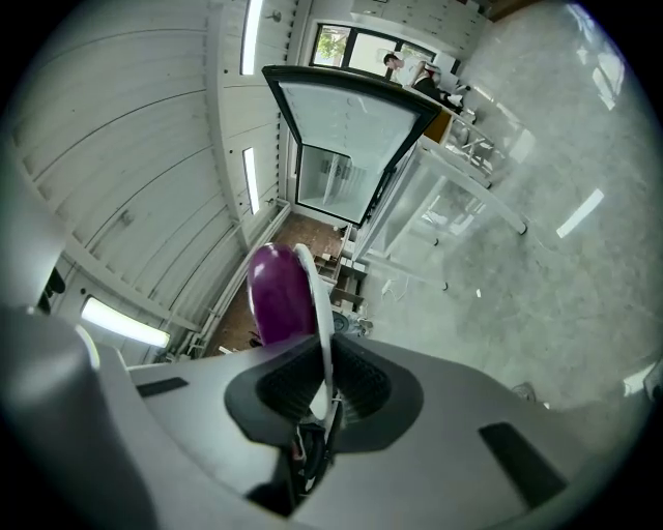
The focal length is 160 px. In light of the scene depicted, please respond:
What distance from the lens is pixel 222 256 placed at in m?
2.730

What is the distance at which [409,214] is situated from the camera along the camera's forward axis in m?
0.830

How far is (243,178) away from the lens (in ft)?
8.190

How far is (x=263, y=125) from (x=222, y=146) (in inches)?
49.19

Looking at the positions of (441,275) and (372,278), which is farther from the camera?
(372,278)

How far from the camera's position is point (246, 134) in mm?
1964

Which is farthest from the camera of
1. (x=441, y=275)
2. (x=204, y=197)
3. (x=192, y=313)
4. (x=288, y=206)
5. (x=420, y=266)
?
(x=288, y=206)

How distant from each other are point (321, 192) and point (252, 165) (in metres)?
1.835

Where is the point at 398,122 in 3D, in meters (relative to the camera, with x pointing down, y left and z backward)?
(-0.377, -0.184, -0.320)

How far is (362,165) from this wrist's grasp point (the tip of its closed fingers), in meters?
0.698

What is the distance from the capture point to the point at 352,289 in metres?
3.514

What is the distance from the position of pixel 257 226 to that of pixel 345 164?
3.456 m

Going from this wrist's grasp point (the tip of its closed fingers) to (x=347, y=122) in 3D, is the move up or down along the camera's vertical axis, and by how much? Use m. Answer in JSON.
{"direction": "up", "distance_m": 0.496}

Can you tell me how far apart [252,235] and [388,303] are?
3.373 m

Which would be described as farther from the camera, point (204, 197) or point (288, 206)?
point (288, 206)

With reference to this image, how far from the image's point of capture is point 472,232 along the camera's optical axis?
0.933 metres

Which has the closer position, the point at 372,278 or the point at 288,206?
the point at 372,278

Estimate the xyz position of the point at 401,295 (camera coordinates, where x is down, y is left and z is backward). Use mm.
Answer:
(404, -842, -1739)

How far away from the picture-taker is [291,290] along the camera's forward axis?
0.117 meters

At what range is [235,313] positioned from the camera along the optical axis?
2.801 meters

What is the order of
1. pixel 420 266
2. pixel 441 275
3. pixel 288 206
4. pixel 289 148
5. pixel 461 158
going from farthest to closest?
pixel 288 206 → pixel 289 148 → pixel 420 266 → pixel 441 275 → pixel 461 158

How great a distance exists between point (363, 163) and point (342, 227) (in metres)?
3.993

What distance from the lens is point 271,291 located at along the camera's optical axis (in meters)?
0.116

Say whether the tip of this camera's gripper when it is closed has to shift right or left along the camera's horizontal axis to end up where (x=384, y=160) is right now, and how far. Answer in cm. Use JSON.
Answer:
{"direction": "right", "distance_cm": 22.0}

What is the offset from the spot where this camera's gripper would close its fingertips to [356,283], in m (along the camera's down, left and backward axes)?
(0.458, -0.632, -3.540)

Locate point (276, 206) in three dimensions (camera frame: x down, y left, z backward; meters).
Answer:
(-1.609, 1.585, -4.278)

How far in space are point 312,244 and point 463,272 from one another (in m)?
3.518
